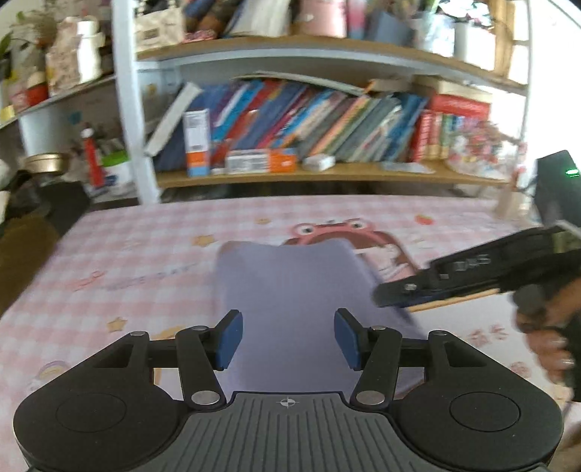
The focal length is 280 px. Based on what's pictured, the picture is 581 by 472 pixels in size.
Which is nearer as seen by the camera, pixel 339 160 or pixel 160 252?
pixel 160 252

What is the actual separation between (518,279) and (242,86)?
1.893 feet

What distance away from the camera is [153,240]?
1.449 feet

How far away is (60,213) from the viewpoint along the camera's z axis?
46.5cm

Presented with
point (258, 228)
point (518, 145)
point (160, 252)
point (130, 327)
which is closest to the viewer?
point (130, 327)

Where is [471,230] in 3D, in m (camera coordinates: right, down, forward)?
(0.349, -0.013, 0.463)

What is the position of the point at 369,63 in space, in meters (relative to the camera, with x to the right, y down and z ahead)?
(0.213, -0.471, 0.643)

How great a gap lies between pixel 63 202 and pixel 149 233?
0.278 meters

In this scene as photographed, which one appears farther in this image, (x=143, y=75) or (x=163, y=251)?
(x=143, y=75)

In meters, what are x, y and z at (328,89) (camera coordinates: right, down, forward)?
(0.080, -0.311, 0.537)

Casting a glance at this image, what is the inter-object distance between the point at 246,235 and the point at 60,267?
0.349 metres

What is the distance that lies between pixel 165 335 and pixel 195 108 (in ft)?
1.534

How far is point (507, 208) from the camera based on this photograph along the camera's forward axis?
49.5cm

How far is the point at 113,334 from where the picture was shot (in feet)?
0.893

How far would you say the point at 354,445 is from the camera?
4.2cm

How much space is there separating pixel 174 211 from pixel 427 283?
1.599ft

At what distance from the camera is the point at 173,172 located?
59.8cm

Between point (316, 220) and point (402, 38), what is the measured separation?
0.409m

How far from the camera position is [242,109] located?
0.555 m

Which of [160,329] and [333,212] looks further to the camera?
[333,212]

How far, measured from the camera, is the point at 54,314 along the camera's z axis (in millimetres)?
284

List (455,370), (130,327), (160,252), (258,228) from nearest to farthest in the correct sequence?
(455,370), (130,327), (160,252), (258,228)

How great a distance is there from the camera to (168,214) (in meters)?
0.518
